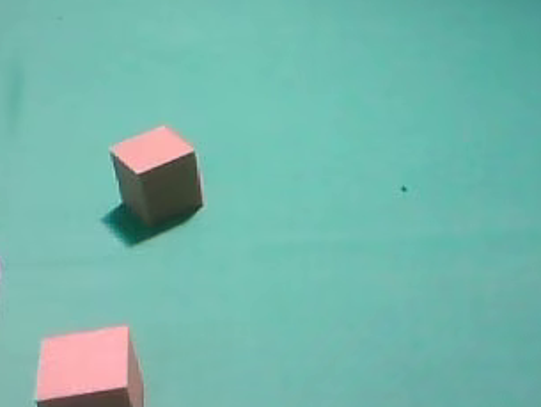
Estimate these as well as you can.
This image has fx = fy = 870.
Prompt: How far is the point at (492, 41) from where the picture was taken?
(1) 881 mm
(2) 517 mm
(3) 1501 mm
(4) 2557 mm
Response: 2

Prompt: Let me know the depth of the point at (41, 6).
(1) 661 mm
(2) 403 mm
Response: 1

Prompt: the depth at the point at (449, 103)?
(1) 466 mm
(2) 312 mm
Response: 1

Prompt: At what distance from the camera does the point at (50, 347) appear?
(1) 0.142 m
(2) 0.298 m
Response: 2

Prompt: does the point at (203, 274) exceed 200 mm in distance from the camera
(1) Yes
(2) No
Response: 1

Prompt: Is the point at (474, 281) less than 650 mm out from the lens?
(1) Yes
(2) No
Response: 1

